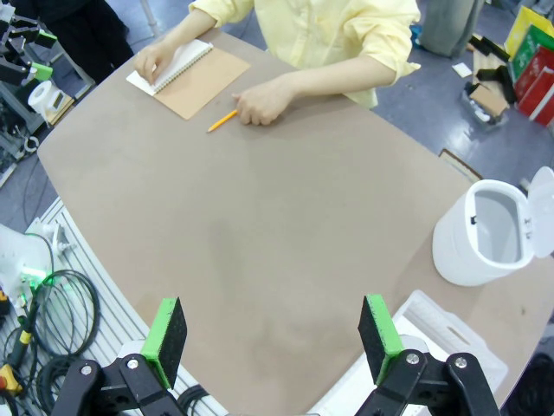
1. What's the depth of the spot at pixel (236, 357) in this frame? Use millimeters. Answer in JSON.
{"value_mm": 464}
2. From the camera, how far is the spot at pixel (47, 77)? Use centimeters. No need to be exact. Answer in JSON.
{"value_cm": 34}
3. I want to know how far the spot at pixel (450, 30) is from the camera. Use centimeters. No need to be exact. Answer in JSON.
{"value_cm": 154}
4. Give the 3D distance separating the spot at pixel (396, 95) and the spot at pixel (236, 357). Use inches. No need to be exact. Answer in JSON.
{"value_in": 69}
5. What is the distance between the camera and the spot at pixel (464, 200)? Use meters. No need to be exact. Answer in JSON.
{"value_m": 0.39}
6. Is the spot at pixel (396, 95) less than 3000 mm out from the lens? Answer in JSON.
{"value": true}
